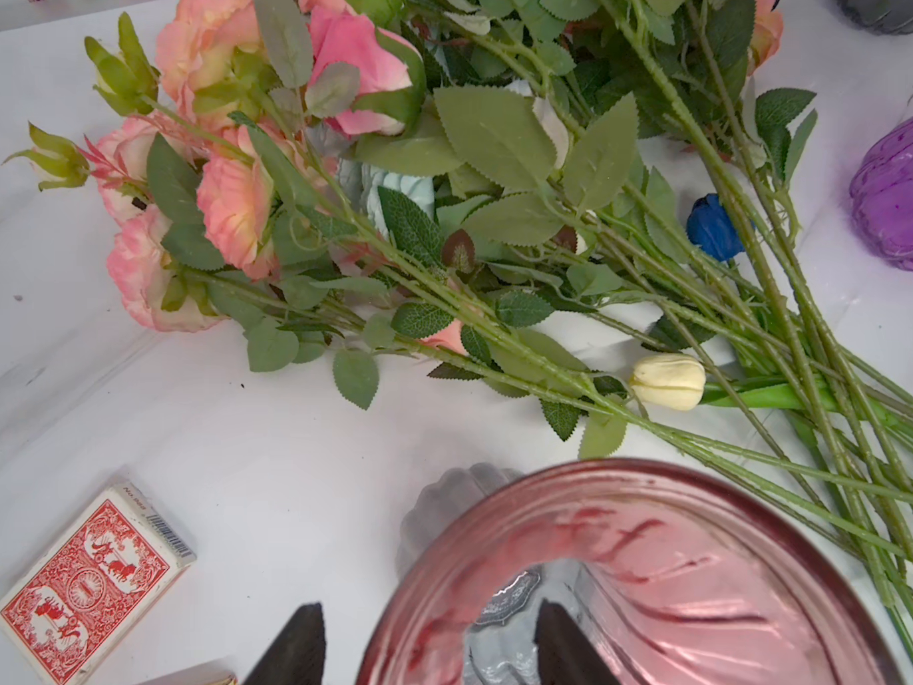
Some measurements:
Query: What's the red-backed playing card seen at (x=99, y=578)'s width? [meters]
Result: 0.065 m.
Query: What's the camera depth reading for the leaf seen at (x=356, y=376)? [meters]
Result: 0.287 m.
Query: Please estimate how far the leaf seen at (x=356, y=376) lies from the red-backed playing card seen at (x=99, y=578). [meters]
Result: 0.183 m.
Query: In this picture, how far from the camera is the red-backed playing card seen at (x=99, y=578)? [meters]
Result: 0.258 m.
